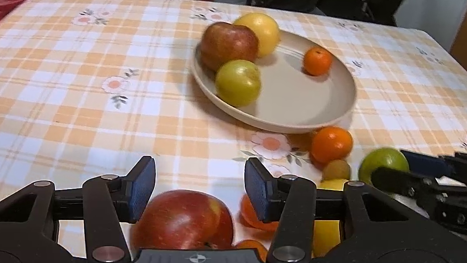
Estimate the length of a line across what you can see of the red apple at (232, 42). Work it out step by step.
Physical size ≈ 6.4 cm
Edges: (200, 50), (257, 37)
Size in the image = sqrt((257 - 200)^2 + (50 - 37)^2) = 58 px
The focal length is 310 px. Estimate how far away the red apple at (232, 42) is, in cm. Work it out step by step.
Distance from the camera = focal length * physical size / size in the image = 310 * 6.4 / 58 = 34.2 cm
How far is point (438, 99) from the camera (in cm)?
36.8
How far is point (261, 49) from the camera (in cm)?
37.4
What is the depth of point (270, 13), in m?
0.54
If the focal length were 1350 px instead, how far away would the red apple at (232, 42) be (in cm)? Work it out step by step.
Distance from the camera = focal length * physical size / size in the image = 1350 * 6.4 / 58 = 149.0 cm
